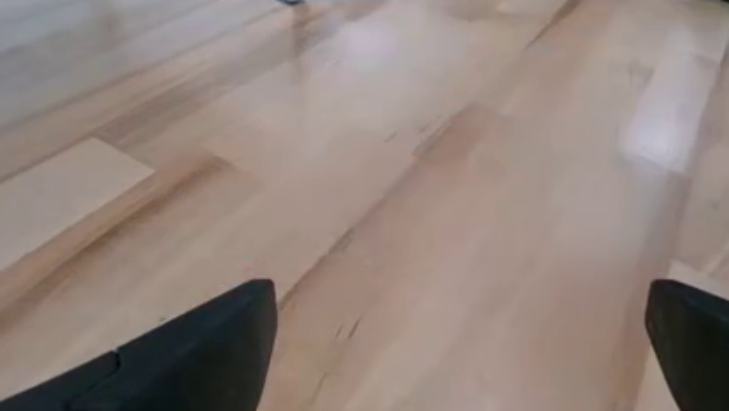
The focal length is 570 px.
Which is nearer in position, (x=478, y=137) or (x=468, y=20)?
(x=478, y=137)

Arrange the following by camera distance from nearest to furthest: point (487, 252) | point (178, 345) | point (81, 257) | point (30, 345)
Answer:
point (178, 345) → point (30, 345) → point (81, 257) → point (487, 252)

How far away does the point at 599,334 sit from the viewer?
0.239 metres

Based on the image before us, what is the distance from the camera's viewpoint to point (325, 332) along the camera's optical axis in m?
0.225

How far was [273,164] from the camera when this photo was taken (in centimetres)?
29.6

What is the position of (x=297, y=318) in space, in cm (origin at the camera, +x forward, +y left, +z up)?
(22.9, 2.6, -4.5)

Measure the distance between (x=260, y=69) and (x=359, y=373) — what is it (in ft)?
0.706

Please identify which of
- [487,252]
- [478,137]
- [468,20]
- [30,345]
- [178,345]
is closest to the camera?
[178,345]

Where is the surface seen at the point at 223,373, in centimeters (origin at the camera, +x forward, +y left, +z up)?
(8.5, 2.0, -2.5)

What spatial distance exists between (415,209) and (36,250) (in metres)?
0.164

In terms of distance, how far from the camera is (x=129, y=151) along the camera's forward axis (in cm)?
28.9

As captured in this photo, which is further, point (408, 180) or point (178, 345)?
point (408, 180)

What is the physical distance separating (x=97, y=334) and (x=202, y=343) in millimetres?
157

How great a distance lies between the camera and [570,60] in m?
0.424

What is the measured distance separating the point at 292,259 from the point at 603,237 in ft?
0.518

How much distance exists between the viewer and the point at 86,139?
0.292m

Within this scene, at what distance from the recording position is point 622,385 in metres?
0.222

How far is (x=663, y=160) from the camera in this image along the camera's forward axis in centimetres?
34.3

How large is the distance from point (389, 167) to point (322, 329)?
108 millimetres

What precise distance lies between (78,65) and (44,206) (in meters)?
0.115

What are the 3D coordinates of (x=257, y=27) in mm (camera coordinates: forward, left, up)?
(398, 72, 122)

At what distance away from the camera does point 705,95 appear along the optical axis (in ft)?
1.359
